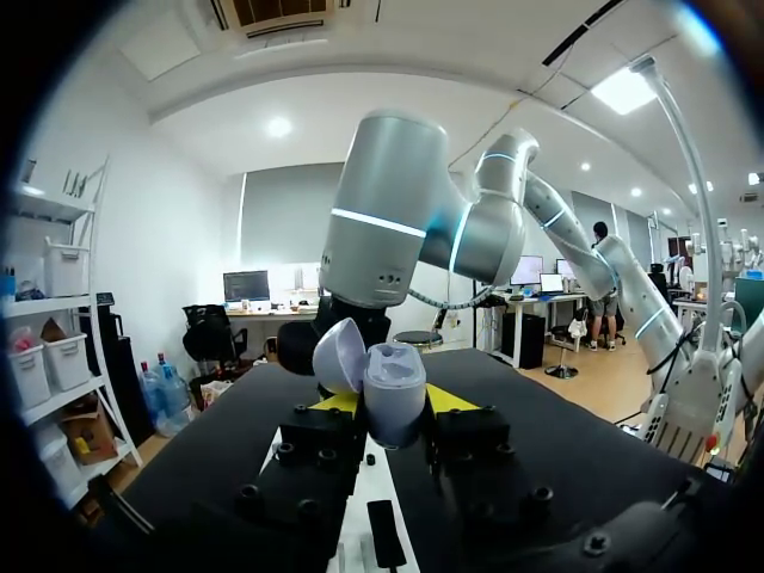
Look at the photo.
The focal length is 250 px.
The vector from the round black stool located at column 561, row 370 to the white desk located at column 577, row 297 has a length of 888 millimetres.
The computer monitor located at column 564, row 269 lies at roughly 2962 millimetres from the camera.
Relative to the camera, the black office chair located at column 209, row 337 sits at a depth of 1582 millimetres.
